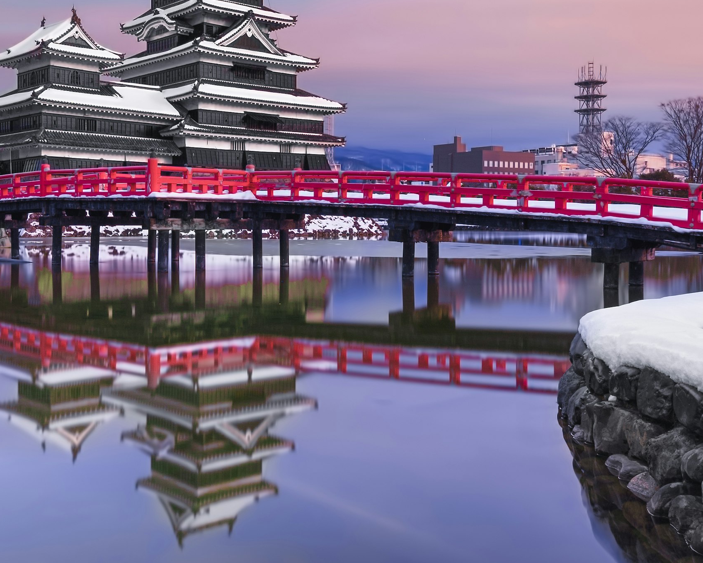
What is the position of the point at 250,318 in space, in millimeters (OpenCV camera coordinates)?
(-2371, 837, 19239)

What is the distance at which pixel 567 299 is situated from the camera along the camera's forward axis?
25098mm

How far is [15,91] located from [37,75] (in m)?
1.40

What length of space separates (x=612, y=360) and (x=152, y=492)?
480 centimetres

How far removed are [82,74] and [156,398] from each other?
3716 cm

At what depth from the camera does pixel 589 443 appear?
8898mm

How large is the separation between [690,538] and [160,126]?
4176cm

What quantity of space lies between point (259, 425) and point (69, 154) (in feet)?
117

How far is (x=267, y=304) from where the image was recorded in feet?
71.3

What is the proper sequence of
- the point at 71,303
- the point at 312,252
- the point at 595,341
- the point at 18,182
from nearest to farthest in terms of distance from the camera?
the point at 595,341
the point at 71,303
the point at 18,182
the point at 312,252

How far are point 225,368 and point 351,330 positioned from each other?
15.2 ft

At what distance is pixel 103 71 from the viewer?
48164 mm

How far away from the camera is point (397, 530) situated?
7053 millimetres

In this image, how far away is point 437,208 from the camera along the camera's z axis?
2042cm

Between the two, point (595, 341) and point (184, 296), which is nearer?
point (595, 341)

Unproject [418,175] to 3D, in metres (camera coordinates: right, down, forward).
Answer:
(1.85, -2.89, 21.56)

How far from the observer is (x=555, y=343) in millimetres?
16223

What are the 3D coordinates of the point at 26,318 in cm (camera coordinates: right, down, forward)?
(-747, 82, 1888)

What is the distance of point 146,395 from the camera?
461 inches

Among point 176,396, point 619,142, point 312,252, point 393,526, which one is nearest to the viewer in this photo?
point 393,526

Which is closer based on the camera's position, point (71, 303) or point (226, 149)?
point (71, 303)

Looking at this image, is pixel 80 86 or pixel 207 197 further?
pixel 80 86

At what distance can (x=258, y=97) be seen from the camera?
147 ft
